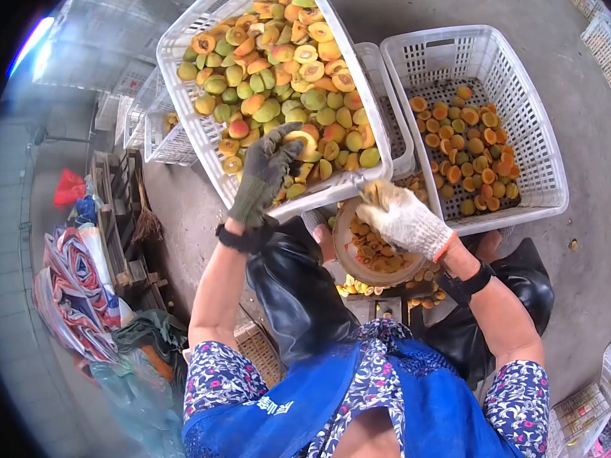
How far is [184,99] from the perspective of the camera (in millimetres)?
403

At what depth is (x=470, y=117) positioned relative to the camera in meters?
0.54

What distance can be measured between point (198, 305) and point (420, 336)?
40.3 cm

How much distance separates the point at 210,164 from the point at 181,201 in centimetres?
90.2

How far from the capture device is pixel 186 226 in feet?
3.93

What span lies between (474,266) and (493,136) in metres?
0.56

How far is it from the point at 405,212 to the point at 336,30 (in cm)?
28.5

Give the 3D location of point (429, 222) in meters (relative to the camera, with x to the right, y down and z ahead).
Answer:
(0.149, -0.009, 0.257)

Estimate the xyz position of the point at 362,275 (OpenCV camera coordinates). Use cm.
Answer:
(14.9, 12.2, 59.7)

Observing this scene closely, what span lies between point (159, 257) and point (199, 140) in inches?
48.24

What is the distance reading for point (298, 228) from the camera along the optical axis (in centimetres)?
60.9

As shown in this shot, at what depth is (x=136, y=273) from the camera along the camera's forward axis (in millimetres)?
1251

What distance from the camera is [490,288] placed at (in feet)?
0.71

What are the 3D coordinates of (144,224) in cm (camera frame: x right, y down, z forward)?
(-108.8, -3.8, 131.6)

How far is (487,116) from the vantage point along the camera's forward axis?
19.56 inches

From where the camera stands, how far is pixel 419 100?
0.61 meters

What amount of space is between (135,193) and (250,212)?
5.895 ft

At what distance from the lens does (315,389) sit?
0.22 meters
